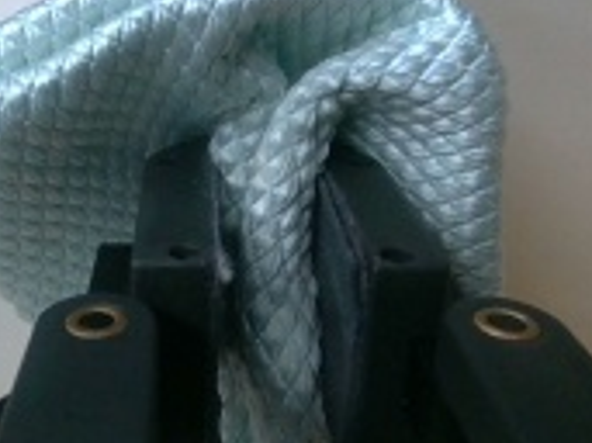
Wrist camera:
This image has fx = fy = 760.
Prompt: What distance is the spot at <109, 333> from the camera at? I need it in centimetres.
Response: Approximately 6.9 cm

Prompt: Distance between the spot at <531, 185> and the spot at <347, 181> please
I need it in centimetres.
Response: Approximately 6.8 cm

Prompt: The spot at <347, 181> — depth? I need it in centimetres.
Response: Approximately 9.2 cm

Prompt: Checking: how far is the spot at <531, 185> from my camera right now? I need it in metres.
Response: Approximately 0.149 m

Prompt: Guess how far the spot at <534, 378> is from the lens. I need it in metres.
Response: Approximately 0.068 m

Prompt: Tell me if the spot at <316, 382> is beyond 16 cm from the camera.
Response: Nope

